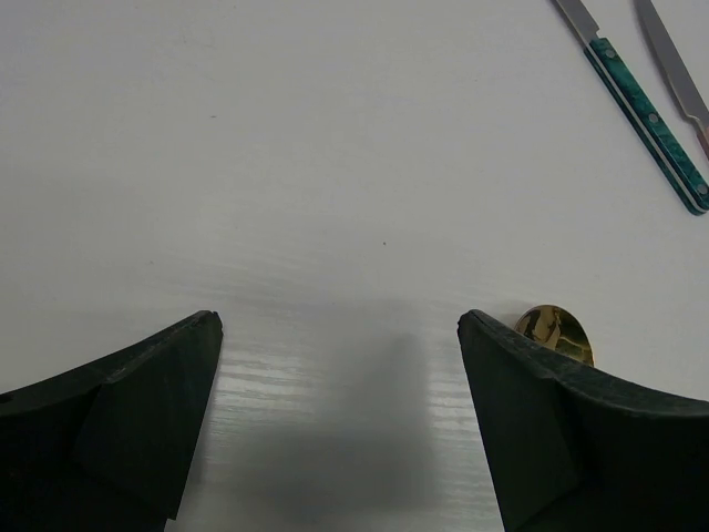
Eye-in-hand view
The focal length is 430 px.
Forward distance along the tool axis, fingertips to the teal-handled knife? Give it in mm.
I'd say 130 mm.
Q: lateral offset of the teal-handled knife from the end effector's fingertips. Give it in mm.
Looks like 164 mm right.
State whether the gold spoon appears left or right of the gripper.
My answer: right.
